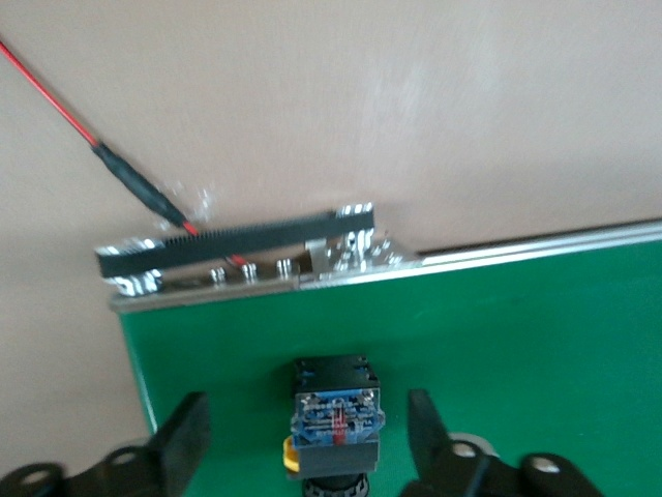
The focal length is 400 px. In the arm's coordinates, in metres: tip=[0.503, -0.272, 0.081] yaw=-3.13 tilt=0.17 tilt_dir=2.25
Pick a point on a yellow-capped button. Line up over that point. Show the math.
Yellow-capped button: pixel (337, 418)
Spot straight below the gripper: (309, 404)
Error right in the image ~ 0.011 m
Error up in the image ~ -0.002 m
Image right, in the arm's axes = (cos(yaw), sin(yaw)) = (cos(-3.13), sin(-3.13)) = (-1.000, -0.012)
Image up, in the arm's axes = (-sin(yaw), cos(yaw)) = (0.012, -1.000)
Move = error right * image right + error up * image up = 0.011 * (-1.000, -0.012) + (-0.002) * (0.012, -1.000) = (-0.011, 0.002) m
New position = tip + move = (0.503, -0.272) + (-0.011, 0.002) = (0.492, -0.270) m
Distance to move = sqrt((-0.011)**2 + 0.002**2) = 0.011 m
Lined up already (within 0.02 m)? 0.011 < 0.02, so yes
